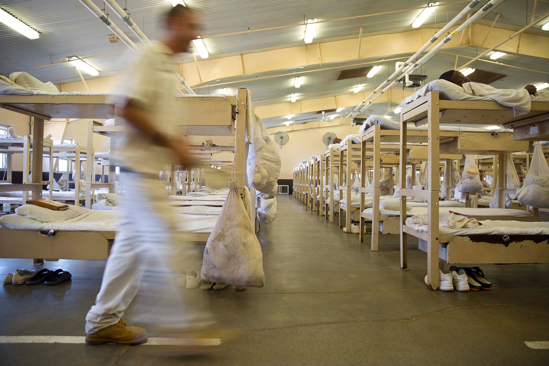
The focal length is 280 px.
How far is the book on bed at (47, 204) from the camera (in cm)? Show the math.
Edges: (29, 199), (66, 209)
Real span ≈ 34.0 cm
Apparent span = √((66 − 29)² + (209 − 199)²) = 38 px
Depth = focal length × real span / apparent span = 280 × 34.0 / 38 = 250.5 cm
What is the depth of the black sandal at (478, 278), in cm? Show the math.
Edges: (470, 267), (490, 289)
Real span ≈ 24.7 cm
Apparent span = √((490 − 470)² + (289 − 267)²) = 30 px
Depth = focal length × real span / apparent span = 280 × 24.7 / 30 = 230.5 cm
